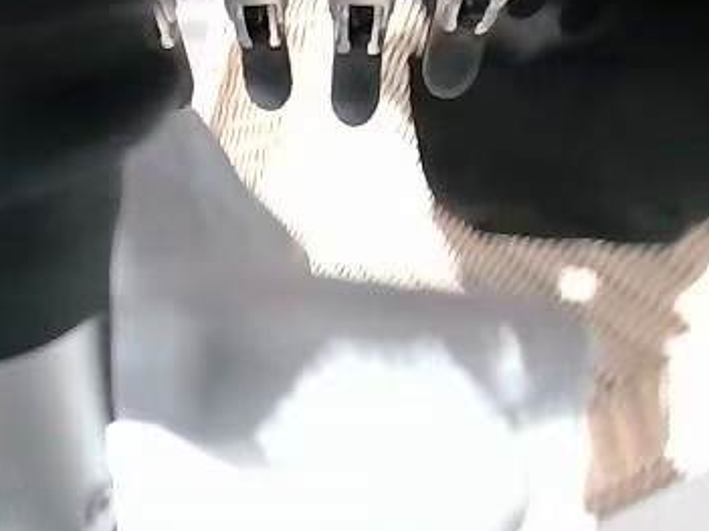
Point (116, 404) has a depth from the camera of 15 cm.
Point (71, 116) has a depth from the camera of 7 cm.
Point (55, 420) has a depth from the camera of 12 cm.
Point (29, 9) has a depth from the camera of 7 cm.
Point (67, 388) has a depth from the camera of 12 cm.
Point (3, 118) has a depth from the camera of 8 cm.
